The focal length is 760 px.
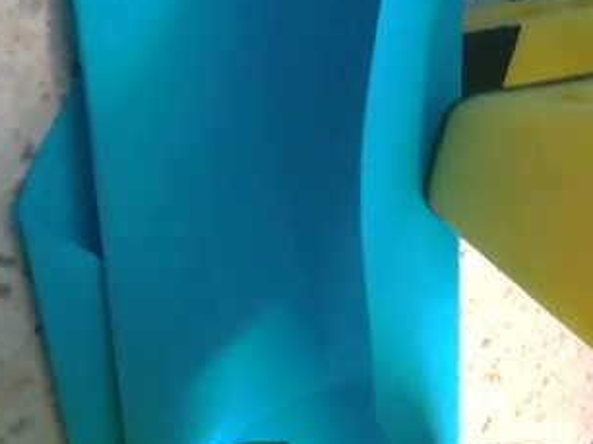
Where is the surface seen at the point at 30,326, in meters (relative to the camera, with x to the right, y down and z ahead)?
(-0.028, 0.011, 0.085)

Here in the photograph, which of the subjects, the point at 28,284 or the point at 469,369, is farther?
the point at 469,369

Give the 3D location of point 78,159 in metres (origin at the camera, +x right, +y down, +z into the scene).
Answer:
(-0.023, -0.007, 0.084)

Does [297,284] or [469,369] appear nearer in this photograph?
[297,284]

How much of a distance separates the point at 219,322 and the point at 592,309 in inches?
1.86

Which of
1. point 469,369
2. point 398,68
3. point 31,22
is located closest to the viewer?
point 31,22

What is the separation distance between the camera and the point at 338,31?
0.101 m

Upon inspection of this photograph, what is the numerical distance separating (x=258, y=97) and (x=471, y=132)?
0.027 metres

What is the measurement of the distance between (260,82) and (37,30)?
28mm

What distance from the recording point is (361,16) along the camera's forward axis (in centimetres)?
10.2

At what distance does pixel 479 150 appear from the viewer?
92 mm

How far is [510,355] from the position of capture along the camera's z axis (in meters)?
0.214

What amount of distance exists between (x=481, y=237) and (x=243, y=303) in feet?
0.109

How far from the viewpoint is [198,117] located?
0.299ft

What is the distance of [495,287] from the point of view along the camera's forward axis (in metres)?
0.194

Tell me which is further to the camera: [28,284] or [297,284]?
[297,284]

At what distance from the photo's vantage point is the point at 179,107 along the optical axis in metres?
0.089

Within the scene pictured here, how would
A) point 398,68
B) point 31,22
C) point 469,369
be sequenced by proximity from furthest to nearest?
point 469,369 → point 398,68 → point 31,22

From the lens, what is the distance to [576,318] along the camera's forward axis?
0.084 meters

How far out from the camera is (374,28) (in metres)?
0.103

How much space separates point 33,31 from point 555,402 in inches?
9.25

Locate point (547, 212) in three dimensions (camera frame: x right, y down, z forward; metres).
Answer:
(0.029, -0.001, 0.085)
